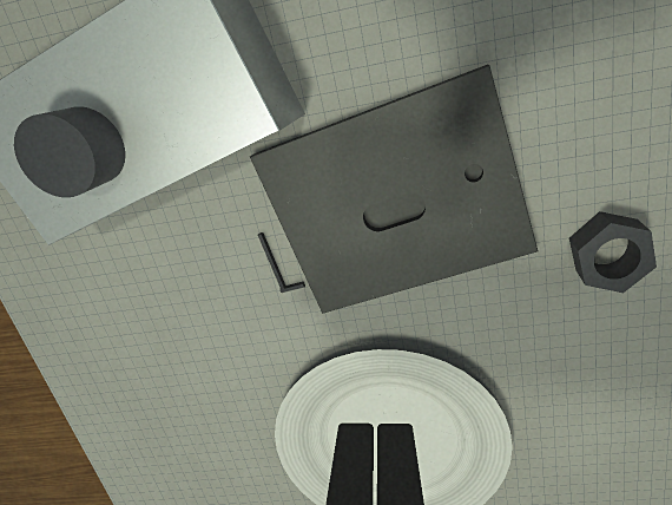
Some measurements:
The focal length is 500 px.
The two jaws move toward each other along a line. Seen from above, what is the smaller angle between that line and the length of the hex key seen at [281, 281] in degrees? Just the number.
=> 72
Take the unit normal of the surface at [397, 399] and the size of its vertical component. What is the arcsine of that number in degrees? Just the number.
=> 90
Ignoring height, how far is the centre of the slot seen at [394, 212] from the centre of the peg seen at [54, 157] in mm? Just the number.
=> 154
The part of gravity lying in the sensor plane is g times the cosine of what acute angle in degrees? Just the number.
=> 65
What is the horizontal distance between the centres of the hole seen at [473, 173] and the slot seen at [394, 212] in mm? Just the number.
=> 50
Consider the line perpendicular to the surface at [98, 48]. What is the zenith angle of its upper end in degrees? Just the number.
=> 0
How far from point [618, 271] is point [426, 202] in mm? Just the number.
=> 118
